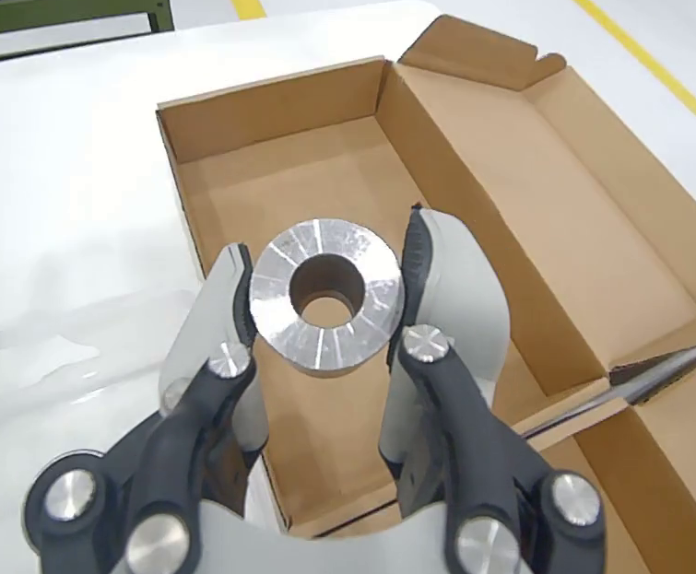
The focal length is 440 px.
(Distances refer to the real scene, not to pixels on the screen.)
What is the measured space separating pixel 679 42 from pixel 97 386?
2.244 m

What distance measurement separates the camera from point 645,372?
267 millimetres

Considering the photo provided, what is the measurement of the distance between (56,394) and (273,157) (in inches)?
9.99

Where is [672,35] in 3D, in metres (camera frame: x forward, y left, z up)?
(1.631, -1.315, 1.012)

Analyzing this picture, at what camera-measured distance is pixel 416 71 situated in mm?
390

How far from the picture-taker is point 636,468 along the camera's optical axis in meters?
0.275

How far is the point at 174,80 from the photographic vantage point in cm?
43.8

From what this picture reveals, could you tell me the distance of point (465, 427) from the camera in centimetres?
7.7

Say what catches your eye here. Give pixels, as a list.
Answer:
- metal ring (275, 310)

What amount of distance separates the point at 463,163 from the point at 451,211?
0.045 m

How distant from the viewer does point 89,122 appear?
40.7 cm

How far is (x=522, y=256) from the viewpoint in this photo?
30.9 cm

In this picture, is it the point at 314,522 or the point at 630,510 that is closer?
the point at 314,522

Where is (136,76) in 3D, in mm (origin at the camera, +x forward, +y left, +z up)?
(436, 223, 219)

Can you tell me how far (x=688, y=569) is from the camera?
10.19 inches

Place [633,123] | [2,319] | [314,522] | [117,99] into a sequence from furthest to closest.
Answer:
1. [633,123]
2. [117,99]
3. [2,319]
4. [314,522]

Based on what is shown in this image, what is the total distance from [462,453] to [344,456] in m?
0.245

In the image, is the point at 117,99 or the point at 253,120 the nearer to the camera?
the point at 253,120
